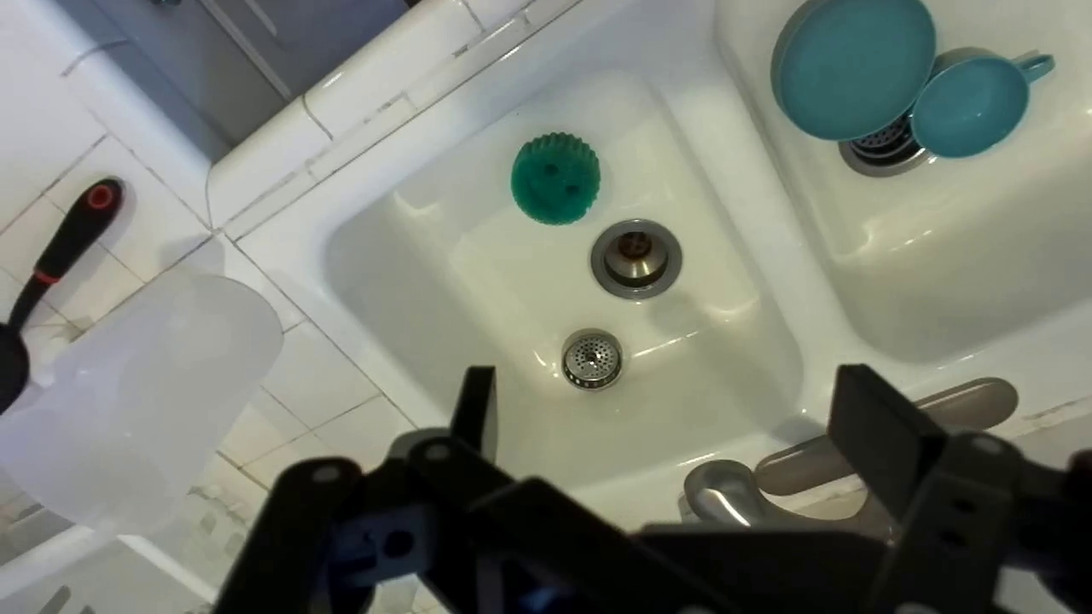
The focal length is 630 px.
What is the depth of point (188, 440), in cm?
51.4
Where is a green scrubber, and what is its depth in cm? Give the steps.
Position in the image: (557, 178)
Edges: (546, 224), (565, 132)
Apparent span = sqrt((565 - 546)^2 + (224 - 132)^2) = 94 px
True span: about 10.3 cm
Depth = focal length * true span / apparent span = 630 * 10.3 / 94 = 69.0 cm
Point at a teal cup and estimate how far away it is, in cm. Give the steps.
Position in the image: (971, 106)
Edges: (933, 68), (1020, 122)
Apparent span = sqrt((1020 - 933)^2 + (122 - 68)^2) = 102 px
True span: about 9.8 cm
Depth = focal length * true span / apparent span = 630 * 9.8 / 102 = 60.5 cm
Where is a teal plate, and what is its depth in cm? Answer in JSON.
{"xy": [858, 67], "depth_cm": 61.0}
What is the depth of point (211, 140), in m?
0.560
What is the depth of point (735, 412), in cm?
69.9
